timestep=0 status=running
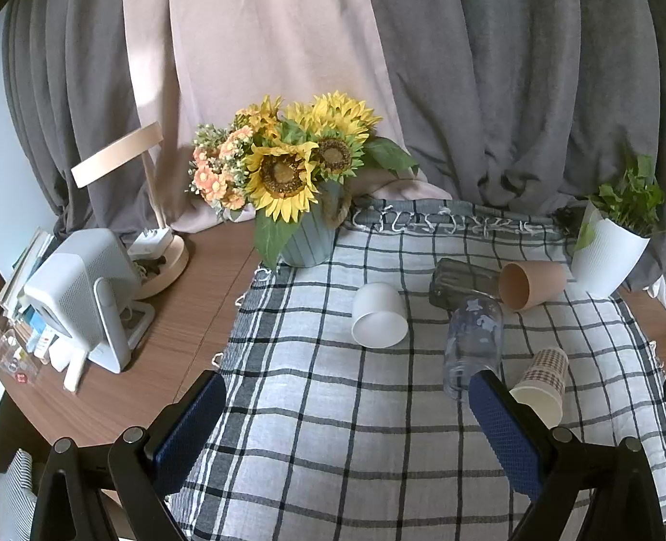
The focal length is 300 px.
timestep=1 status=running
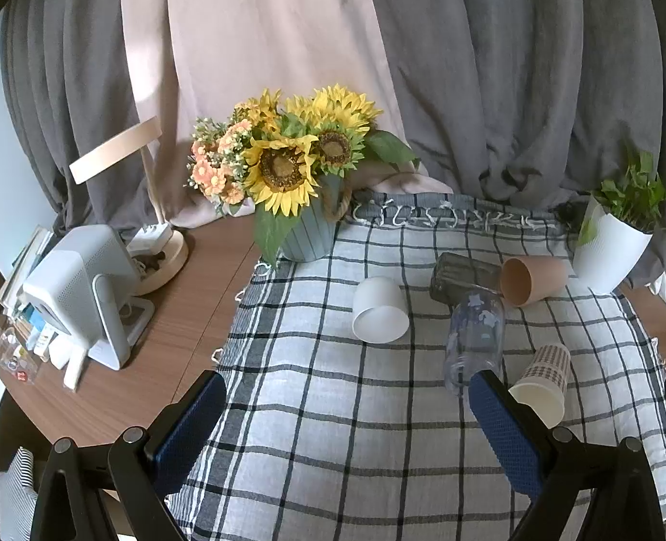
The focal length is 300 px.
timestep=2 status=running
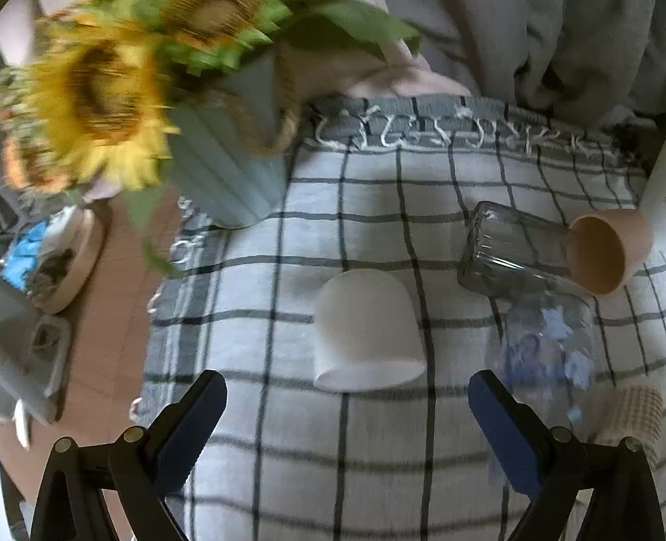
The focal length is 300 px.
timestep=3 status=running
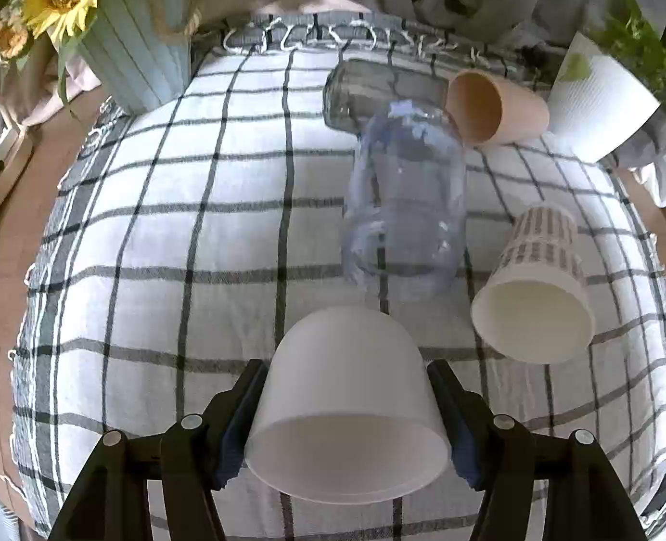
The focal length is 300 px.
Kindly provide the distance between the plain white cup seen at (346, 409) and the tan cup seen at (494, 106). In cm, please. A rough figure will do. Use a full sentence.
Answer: A string stretched from the plain white cup seen at (346, 409) to the tan cup seen at (494, 106) would measure 27 centimetres.
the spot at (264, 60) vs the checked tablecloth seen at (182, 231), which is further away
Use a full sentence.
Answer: Looking at the spot at (264, 60) and the checked tablecloth seen at (182, 231), the one further back is the spot at (264, 60).
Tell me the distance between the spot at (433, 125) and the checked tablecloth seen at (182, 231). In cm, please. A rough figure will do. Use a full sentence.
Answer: Going straight from the spot at (433, 125) to the checked tablecloth seen at (182, 231) covers 17 centimetres.
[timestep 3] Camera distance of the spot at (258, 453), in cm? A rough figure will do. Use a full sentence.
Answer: The estimated depth of the spot at (258, 453) from the camera is 8 centimetres.
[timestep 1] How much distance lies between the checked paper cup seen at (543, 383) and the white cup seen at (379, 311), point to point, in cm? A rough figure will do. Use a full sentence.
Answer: In the real scene, the checked paper cup seen at (543, 383) and the white cup seen at (379, 311) are separated by 20 centimetres, point to point.
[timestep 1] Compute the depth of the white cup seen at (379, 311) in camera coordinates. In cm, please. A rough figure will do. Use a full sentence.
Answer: Relative to the camera, the white cup seen at (379, 311) sits at a depth of 33 centimetres.
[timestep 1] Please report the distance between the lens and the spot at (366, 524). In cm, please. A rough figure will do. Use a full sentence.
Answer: Seen from the camera, the spot at (366, 524) lies at a depth of 20 centimetres.
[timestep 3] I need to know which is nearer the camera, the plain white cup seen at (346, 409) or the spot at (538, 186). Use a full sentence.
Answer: Between the plain white cup seen at (346, 409) and the spot at (538, 186), the one more in the foreground is the plain white cup seen at (346, 409).
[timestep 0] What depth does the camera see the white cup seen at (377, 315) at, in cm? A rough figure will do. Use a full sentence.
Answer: From where the picture was taken, the white cup seen at (377, 315) is about 33 centimetres away.
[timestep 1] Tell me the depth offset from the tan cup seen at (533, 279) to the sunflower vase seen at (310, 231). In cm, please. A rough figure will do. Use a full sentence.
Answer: The difference in camera distance, the sunflower vase seen at (310, 231) minus the tan cup seen at (533, 279), is 11 centimetres.
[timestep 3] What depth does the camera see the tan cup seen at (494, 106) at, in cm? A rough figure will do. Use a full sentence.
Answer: Seen from the camera, the tan cup seen at (494, 106) lies at a depth of 20 centimetres.
